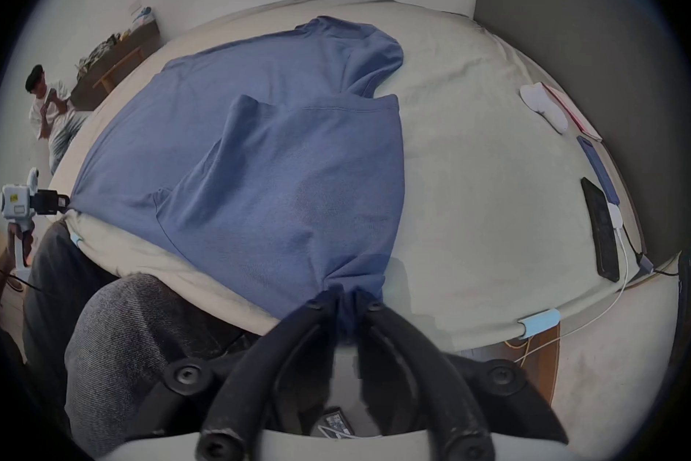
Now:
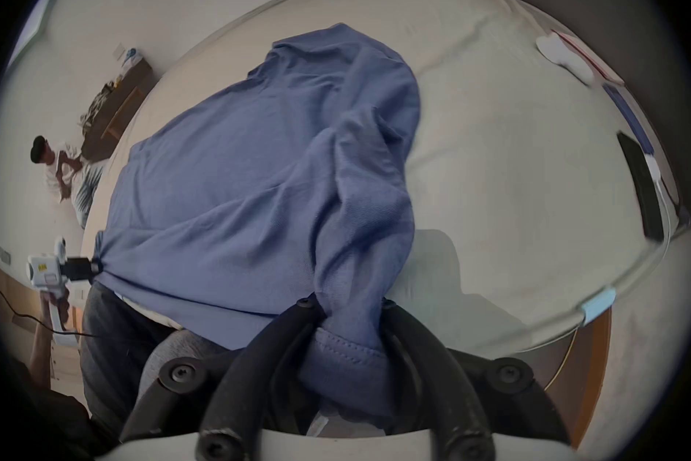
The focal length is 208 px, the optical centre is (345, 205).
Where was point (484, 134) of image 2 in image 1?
[446, 152]
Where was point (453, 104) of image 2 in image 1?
[424, 122]
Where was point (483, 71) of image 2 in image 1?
[461, 101]
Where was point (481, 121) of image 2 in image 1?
[446, 141]
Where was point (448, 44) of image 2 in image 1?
[435, 73]
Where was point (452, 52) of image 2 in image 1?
[437, 81]
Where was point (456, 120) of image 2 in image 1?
[423, 135]
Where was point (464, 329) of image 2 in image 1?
hidden
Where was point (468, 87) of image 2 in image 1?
[442, 111]
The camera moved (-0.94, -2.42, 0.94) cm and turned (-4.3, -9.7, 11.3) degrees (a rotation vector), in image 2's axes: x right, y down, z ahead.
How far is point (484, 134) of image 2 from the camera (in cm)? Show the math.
Same point in image 1: (446, 152)
Lens distortion: too large to triangulate
Depth by eye ~ 15.9 cm
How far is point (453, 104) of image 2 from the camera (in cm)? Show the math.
Same point in image 1: (424, 122)
Lens distortion: too large to triangulate
Depth by eye ~ 17.8 cm
